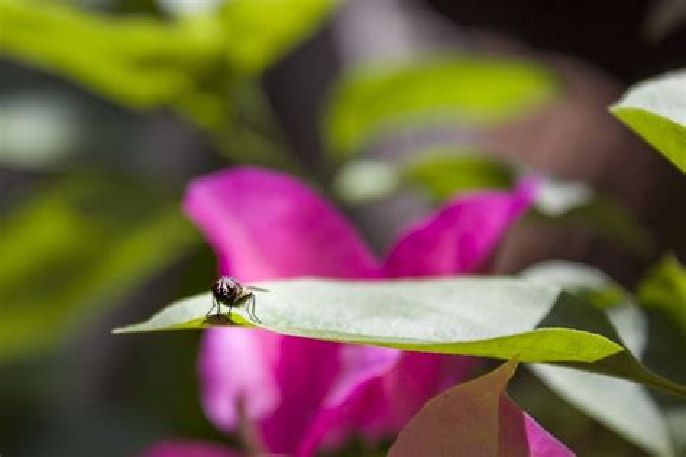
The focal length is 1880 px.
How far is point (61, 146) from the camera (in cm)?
40.5
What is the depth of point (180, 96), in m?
0.35
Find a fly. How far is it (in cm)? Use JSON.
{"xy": [232, 297], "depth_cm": 22.1}
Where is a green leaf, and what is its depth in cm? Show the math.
Location: (430, 97)
Edges: (326, 114), (552, 77)
Size in pixels = sqrt((552 - 326)^2 + (114 - 77)^2) = 229 px
True size: about 4.5 cm
Depth = focal length * true size / size in pixels = 1880 * 4.5 / 229 = 36.9 cm
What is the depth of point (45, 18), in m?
0.32
